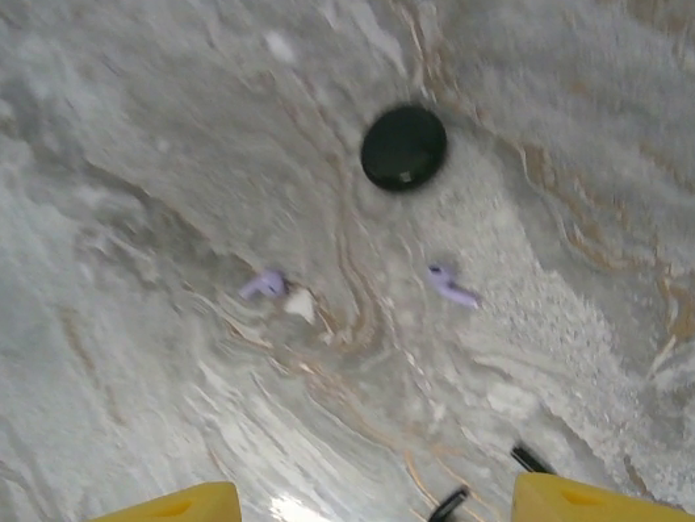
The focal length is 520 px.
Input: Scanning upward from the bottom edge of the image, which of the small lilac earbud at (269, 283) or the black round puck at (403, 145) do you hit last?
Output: the black round puck
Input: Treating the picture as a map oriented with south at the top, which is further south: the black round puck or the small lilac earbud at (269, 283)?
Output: the black round puck
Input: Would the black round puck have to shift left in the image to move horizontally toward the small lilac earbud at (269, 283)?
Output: yes
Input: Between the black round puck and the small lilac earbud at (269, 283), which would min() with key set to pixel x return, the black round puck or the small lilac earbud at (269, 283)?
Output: the small lilac earbud
